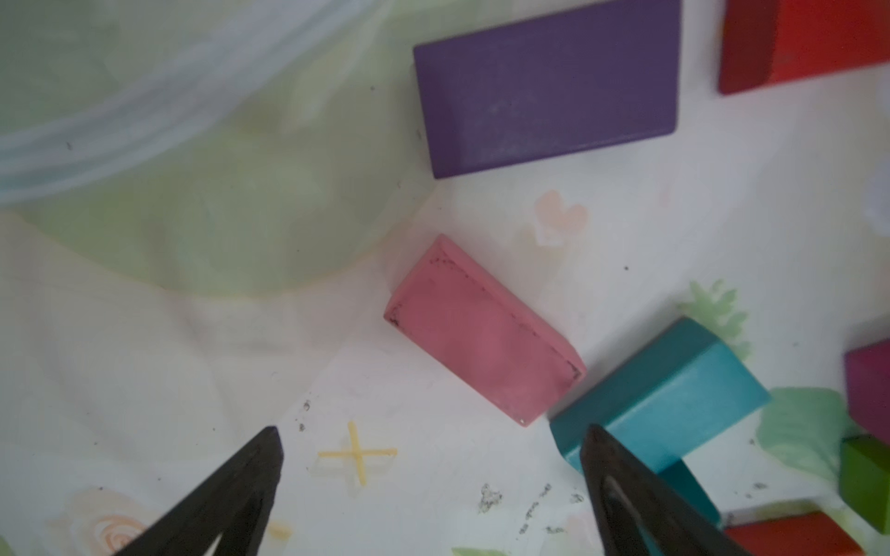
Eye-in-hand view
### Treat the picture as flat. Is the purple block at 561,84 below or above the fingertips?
above

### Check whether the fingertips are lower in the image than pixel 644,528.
no

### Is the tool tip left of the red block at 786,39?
yes

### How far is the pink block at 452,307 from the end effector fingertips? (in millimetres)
40 millimetres

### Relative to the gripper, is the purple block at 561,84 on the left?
no

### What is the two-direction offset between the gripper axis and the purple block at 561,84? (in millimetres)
right 31 millimetres; up 91 millimetres

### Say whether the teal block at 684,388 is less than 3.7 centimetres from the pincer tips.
no

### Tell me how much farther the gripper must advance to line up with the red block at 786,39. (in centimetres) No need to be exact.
2 centimetres

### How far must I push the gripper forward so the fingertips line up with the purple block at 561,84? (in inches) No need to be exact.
1 inch

